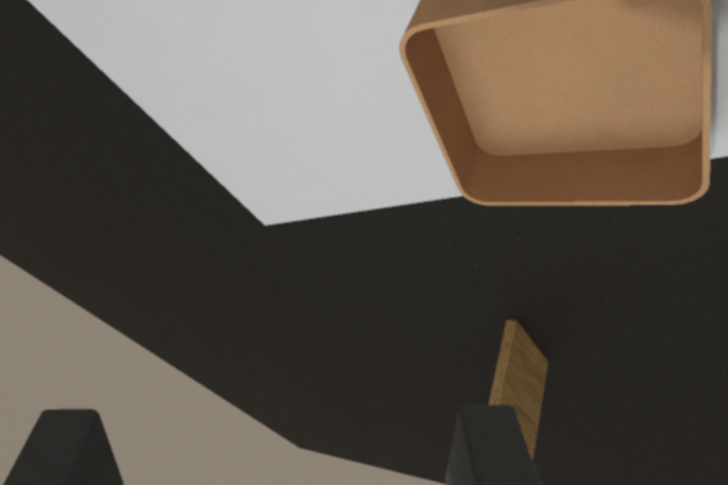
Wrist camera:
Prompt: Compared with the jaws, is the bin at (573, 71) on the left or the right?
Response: right

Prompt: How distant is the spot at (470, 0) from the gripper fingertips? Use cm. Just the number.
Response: 28.2

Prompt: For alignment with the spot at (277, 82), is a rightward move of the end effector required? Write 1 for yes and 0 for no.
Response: 0

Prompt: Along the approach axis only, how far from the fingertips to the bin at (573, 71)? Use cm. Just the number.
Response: 29.3

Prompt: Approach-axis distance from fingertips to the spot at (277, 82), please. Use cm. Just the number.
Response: 40.9

